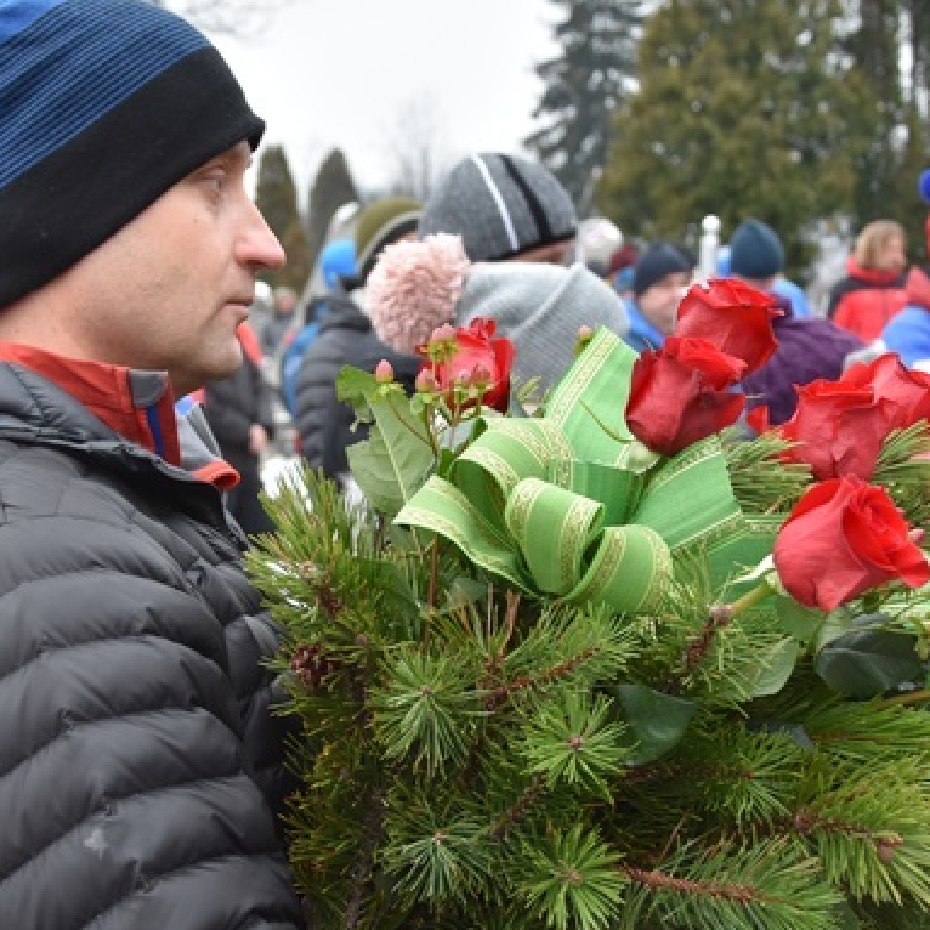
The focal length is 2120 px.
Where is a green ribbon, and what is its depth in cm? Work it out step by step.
Pixel: (588, 496)
Edges: (433, 477), (773, 525)
Size in the image = √((773 - 433)² + (525 - 477)²) = 343 px
Actual size ≈ 19.5 cm
Distance = focal length · actual size / size in the image = 2120 · 19.5 / 343 = 120.5 cm
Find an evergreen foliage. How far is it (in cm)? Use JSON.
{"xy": [651, 727], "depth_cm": 113.5}
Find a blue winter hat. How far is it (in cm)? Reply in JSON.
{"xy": [47, 132], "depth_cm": 131.2}
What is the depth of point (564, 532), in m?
1.145
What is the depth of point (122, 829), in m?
1.122
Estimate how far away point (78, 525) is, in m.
1.191
